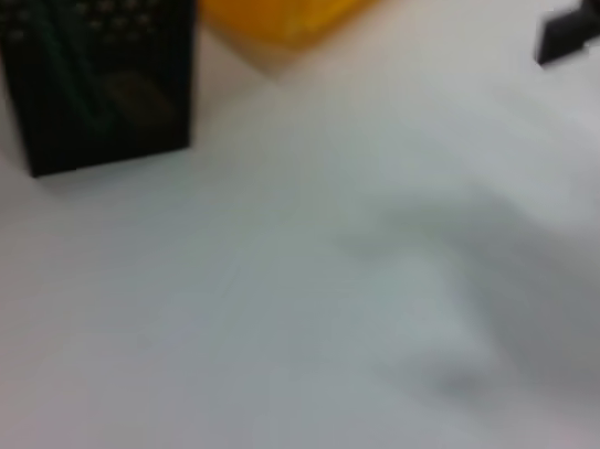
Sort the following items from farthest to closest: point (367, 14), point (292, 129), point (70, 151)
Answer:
point (367, 14) > point (292, 129) > point (70, 151)

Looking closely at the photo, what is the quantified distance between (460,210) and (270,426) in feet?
0.43

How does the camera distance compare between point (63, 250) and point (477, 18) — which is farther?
point (477, 18)

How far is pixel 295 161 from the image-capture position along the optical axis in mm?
311

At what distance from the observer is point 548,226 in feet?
1.02

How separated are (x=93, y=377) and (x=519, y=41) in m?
0.29

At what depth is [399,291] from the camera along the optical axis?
0.28 metres

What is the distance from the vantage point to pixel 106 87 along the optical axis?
0.845ft

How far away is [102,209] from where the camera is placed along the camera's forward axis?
283 mm

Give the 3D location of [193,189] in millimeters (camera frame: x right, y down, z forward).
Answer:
(-47, -16, 295)

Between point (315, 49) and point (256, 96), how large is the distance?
48 mm

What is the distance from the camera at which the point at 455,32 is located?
380mm

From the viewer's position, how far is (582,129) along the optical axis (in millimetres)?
350

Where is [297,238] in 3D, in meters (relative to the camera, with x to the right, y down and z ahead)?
(-0.001, 0.006, 0.288)

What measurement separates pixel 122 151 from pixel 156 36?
0.06 meters

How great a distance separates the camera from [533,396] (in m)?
0.26

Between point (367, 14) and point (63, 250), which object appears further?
point (367, 14)

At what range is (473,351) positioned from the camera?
0.27 m

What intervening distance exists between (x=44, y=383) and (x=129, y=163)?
0.10 metres

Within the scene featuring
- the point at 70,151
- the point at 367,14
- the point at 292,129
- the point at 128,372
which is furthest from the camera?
the point at 367,14

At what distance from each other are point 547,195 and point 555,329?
0.07 m

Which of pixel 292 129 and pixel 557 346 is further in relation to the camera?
pixel 292 129

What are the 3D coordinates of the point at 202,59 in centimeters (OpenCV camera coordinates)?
(-4.9, -8.4, 34.1)
